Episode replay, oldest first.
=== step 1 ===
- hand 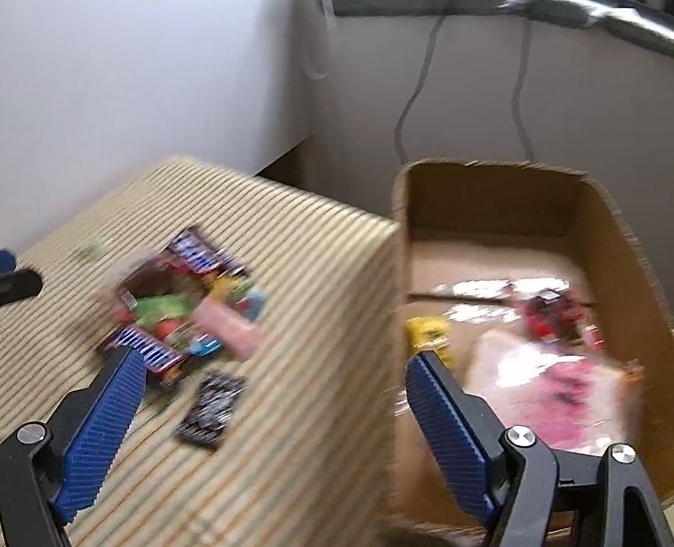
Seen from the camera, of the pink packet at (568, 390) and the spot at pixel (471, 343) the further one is the spot at pixel (471, 343).
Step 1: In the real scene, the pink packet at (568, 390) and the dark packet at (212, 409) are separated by 200 millimetres, point to point.
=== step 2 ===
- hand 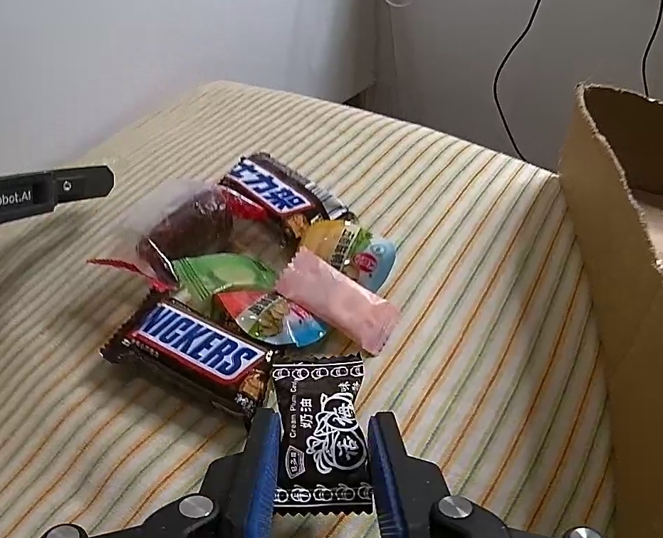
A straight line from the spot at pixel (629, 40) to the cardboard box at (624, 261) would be 412 millimetres long.
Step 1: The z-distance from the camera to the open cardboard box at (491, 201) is 309 millimetres.
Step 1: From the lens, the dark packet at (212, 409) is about 217 millimetres away.
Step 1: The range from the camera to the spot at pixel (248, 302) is 269 millimetres.
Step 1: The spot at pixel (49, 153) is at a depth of 334 millimetres.
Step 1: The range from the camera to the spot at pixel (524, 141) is 509 millimetres.
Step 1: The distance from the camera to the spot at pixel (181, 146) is 495 millimetres.
